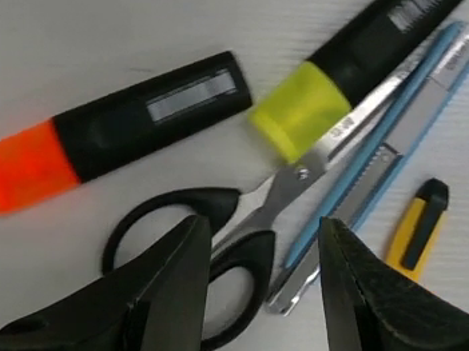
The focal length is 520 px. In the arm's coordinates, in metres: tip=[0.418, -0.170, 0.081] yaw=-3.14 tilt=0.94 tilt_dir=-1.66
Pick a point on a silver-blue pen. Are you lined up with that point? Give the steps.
Silver-blue pen: at (394, 156)
Going straight down, the gripper lands at: (250, 217)
Gap right in the picture ~ 0.059 m
Gap up in the picture ~ 0.025 m
Picture right, in the arm's axes = (cos(yaw), sin(yaw)) = (cos(-3.14), sin(-3.14)) = (-1.000, -0.002)
Picture up, in the arm's axes = (-sin(yaw), cos(yaw)) = (0.002, -1.000)
Move = gap right * picture right + gap up * picture up = 0.059 * (-1.000, -0.002) + 0.025 * (0.002, -1.000) = (-0.059, -0.025) m
Goal = tip + move = (0.418, -0.170) + (-0.059, -0.025) = (0.359, -0.195) m
Length of the move = sqrt((-0.059)**2 + (-0.025)**2) = 0.064 m
Lined up (within 0.02 m)? 0.064 >= 0.02, so no
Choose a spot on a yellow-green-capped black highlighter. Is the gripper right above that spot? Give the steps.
Yellow-green-capped black highlighter: at (368, 63)
Going straight down, the gripper lands at: (250, 217)
Gap right in the picture ~ 0.045 m
Gap up in the picture ~ 0.060 m
Picture right, in the arm's axes = (cos(yaw), sin(yaw)) = (cos(-3.14), sin(-3.14)) = (-1.000, -0.002)
Picture up, in the arm's axes = (-sin(yaw), cos(yaw)) = (0.002, -1.000)
Move = gap right * picture right + gap up * picture up = 0.045 * (-1.000, -0.002) + 0.060 * (0.002, -1.000) = (-0.045, -0.060) m
Goal = tip + move = (0.418, -0.170) + (-0.045, -0.060) = (0.373, -0.230) m
Length of the move = sqrt((-0.045)**2 + (-0.060)**2) = 0.075 m
Lined up (within 0.02 m)? 0.075 >= 0.02, so no
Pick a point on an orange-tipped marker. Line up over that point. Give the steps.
Orange-tipped marker: at (106, 130)
Going straight down, the gripper lands at: (250, 217)
Gap right in the picture ~ -0.053 m
Gap up in the picture ~ 0.033 m
Picture right, in the arm's axes = (cos(yaw), sin(yaw)) = (cos(-3.14), sin(-3.14)) = (-1.000, -0.002)
Picture up, in the arm's axes = (-sin(yaw), cos(yaw)) = (0.002, -1.000)
Move = gap right * picture right + gap up * picture up = -0.053 * (-1.000, -0.002) + 0.033 * (0.002, -1.000) = (0.053, -0.033) m
Goal = tip + move = (0.418, -0.170) + (0.053, -0.033) = (0.471, -0.203) m
Length of the move = sqrt(0.053**2 + (-0.033)**2) = 0.062 m
Lined up already (within 0.02 m)? 0.062 >= 0.02, so no
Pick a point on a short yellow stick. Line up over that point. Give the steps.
Short yellow stick: at (414, 236)
Going straight down, the gripper lands at: (250, 217)
Gap right in the picture ~ 0.067 m
Gap up in the picture ~ -0.008 m
Picture right, in the arm's axes = (cos(yaw), sin(yaw)) = (cos(-3.14), sin(-3.14)) = (-1.000, -0.002)
Picture up, in the arm's axes = (-sin(yaw), cos(yaw)) = (0.002, -1.000)
Move = gap right * picture right + gap up * picture up = 0.067 * (-1.000, -0.002) + (-0.008) * (0.002, -1.000) = (-0.067, 0.008) m
Goal = tip + move = (0.418, -0.170) + (-0.067, 0.008) = (0.351, -0.162) m
Length of the move = sqrt((-0.067)**2 + 0.008**2) = 0.067 m
Lined up already (within 0.02 m)? 0.067 >= 0.02, so no
